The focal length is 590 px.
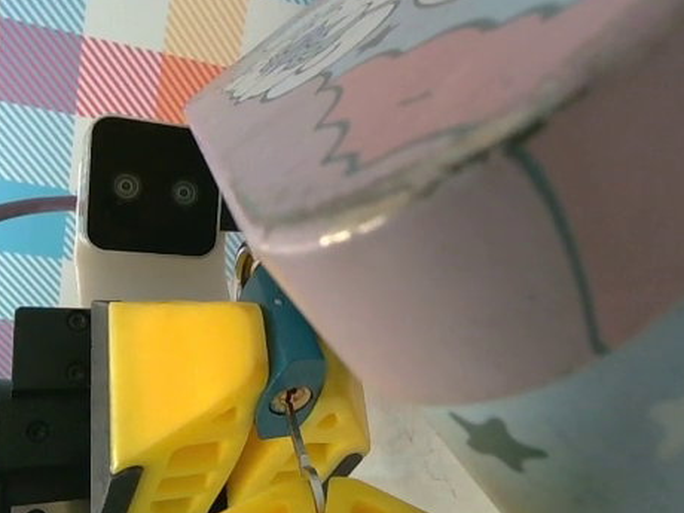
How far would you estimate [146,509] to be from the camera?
0.394 ft

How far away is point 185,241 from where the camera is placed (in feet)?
0.608

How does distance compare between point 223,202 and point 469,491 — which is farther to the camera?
point 469,491

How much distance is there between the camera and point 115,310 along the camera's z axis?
0.111 metres

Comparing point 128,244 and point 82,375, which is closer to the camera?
point 82,375

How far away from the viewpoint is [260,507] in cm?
7.8

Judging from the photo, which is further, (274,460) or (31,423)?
(31,423)

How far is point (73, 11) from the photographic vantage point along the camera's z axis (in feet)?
2.109

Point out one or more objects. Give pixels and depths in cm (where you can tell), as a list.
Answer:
- padlock (289, 365): 10.0 cm
- thin silvery key (304, 454)

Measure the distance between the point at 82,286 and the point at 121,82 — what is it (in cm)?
56.7

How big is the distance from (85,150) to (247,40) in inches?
22.51

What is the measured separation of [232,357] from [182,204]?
9.4 cm

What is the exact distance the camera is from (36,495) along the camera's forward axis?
0.145 metres

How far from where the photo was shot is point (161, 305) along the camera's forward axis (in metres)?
0.108

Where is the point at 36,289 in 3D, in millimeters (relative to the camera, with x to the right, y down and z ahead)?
(-379, 40, 701)

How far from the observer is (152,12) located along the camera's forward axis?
26.20 inches

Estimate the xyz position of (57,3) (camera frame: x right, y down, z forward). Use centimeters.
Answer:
(-31.2, -27.7, 63.6)

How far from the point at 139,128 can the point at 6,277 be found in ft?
2.033
